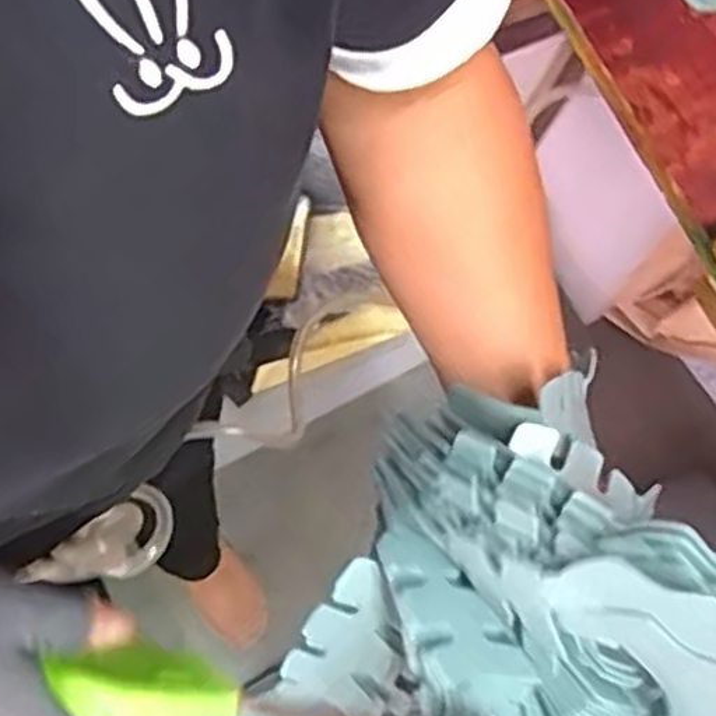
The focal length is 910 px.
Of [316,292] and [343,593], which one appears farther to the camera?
[316,292]

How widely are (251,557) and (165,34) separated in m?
1.227

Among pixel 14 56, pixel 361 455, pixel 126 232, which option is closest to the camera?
pixel 14 56

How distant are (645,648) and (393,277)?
19.4 centimetres

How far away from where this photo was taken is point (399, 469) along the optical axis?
408mm

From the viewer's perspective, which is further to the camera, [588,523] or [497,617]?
[497,617]

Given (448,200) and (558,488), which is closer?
(558,488)

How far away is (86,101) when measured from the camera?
21.1 centimetres

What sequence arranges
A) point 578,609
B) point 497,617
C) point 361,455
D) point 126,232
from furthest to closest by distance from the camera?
1. point 361,455
2. point 497,617
3. point 578,609
4. point 126,232

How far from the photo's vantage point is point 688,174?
1.638 feet

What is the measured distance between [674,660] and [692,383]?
124.2 centimetres

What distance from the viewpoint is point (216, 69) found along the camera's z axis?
0.720ft

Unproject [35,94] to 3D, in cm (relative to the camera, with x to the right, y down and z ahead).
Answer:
(-7.3, -5.9, 20.5)

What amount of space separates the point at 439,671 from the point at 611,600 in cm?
7.3

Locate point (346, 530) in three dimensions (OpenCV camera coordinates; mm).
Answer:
(-19, 267, 1399)

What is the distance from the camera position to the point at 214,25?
0.213 meters

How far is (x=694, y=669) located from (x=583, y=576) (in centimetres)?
5.0

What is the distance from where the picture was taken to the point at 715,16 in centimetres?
53.1

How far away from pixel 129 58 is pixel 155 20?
0.010m

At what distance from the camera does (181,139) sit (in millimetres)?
228

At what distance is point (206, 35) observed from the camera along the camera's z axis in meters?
0.214

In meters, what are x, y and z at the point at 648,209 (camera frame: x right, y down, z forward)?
(0.369, -0.189, 1.192)

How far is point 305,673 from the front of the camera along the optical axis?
39.8 cm
